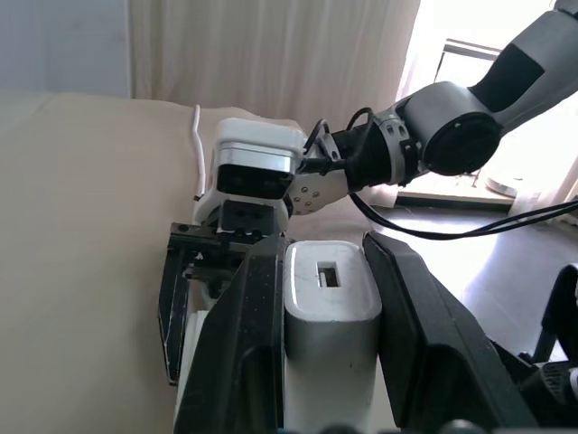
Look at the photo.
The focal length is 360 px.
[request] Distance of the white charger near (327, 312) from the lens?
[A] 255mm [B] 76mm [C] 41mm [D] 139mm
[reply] [B]
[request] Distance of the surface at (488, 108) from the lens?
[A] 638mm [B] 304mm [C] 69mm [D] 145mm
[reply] [B]
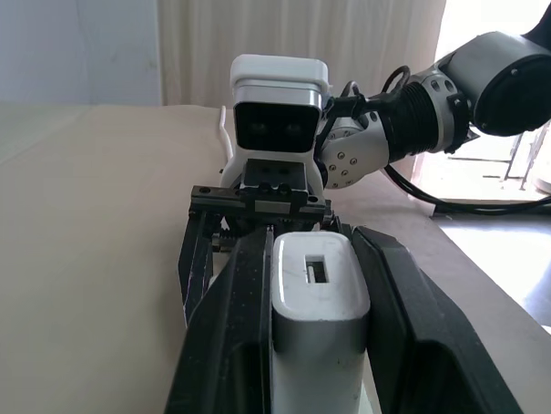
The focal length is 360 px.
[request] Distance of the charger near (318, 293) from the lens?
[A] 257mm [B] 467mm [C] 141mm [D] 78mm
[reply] [D]
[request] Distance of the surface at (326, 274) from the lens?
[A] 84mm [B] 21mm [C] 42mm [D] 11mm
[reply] [A]
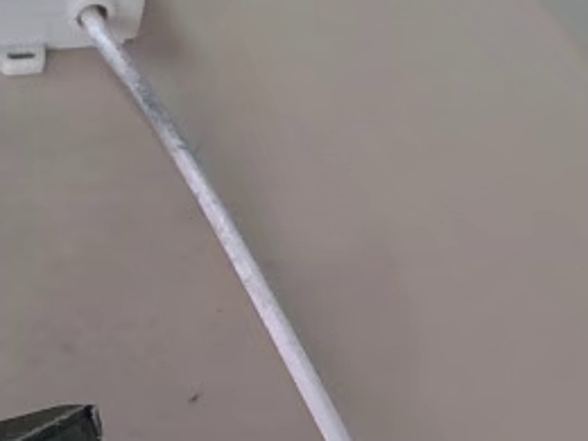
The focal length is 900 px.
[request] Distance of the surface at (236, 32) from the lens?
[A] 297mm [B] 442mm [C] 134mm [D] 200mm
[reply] [A]
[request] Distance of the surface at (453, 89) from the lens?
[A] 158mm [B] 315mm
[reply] [B]
